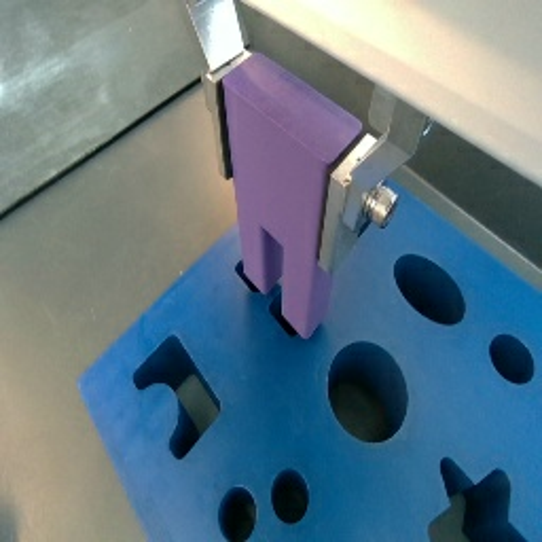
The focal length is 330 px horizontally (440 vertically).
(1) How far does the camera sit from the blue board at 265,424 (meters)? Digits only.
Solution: 0.175
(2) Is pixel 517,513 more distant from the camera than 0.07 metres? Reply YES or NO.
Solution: YES
